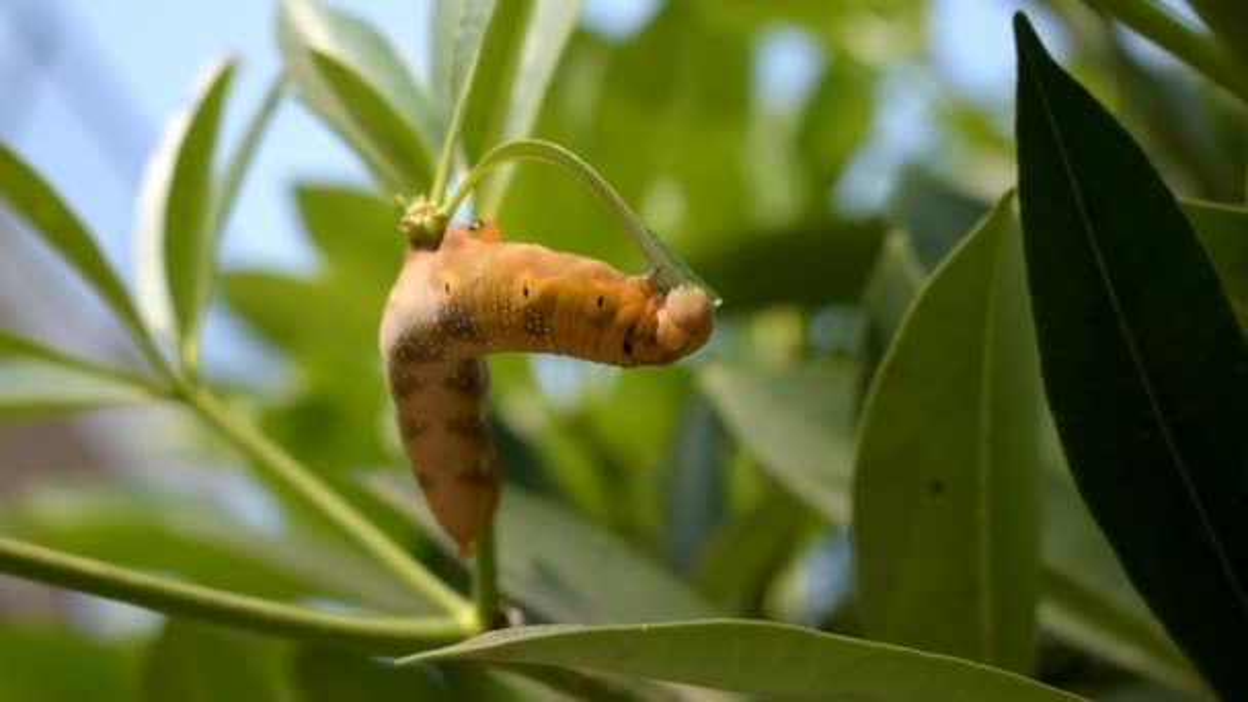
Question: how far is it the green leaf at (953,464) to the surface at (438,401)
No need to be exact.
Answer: Approximately 7 cm.

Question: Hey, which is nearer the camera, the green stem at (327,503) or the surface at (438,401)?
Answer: The surface at (438,401).

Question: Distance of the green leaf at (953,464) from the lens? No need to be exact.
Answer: Approximately 30 cm.

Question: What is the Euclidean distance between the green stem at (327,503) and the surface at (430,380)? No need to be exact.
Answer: Approximately 7 cm.

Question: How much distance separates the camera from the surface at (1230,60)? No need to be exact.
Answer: Approximately 26 cm.

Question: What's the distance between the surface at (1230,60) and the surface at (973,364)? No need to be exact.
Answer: Approximately 6 cm.

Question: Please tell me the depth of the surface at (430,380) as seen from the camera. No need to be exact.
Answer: Approximately 27 cm.

